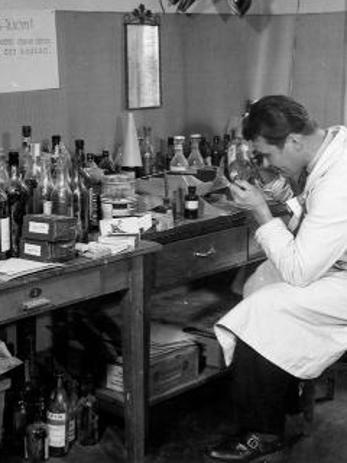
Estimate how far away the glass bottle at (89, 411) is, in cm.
312.5
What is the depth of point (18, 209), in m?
2.783
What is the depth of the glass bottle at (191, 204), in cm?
316.4
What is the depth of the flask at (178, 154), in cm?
371.5
